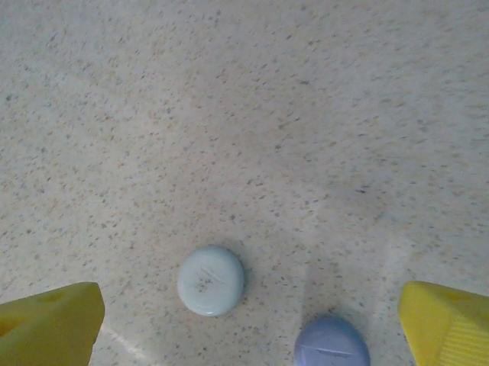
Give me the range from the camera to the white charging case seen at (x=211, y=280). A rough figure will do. 211mm
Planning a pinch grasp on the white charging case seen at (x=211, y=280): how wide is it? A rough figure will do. 49mm
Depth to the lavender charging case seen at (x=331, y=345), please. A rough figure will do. 192mm
